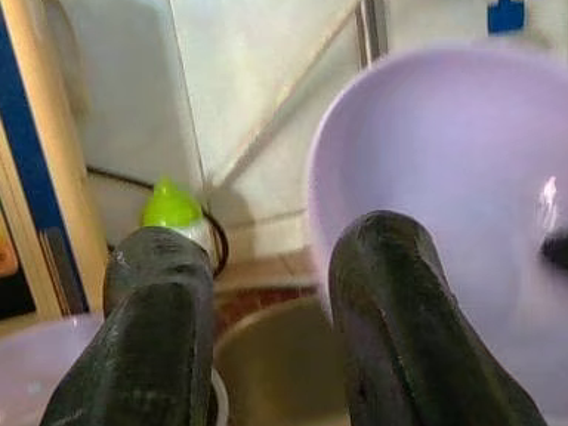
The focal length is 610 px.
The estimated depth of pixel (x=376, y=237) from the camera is 3.8 inches.
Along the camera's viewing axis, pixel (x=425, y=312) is 2.9 inches out.
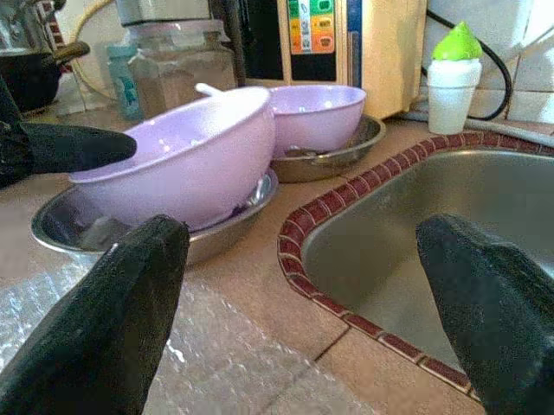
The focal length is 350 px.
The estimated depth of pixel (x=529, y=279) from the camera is 2.5 inches.
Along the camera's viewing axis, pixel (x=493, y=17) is 16.3 inches out.
